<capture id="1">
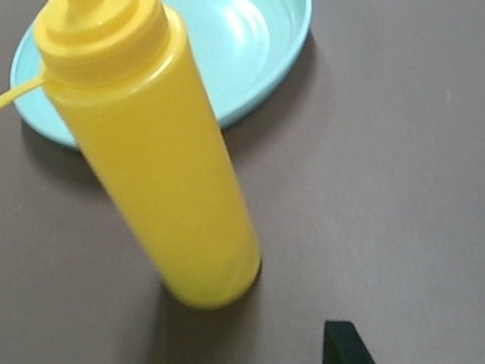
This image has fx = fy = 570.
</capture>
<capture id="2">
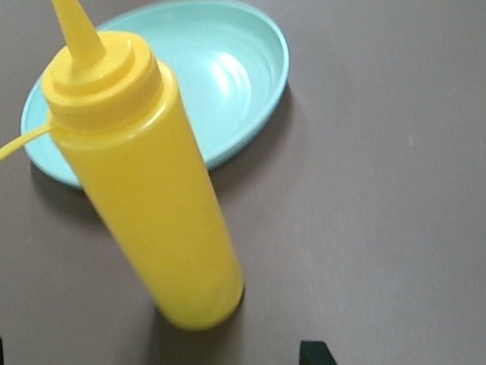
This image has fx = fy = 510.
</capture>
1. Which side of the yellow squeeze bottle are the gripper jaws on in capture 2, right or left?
right
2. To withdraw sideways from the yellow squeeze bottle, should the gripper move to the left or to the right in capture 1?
right
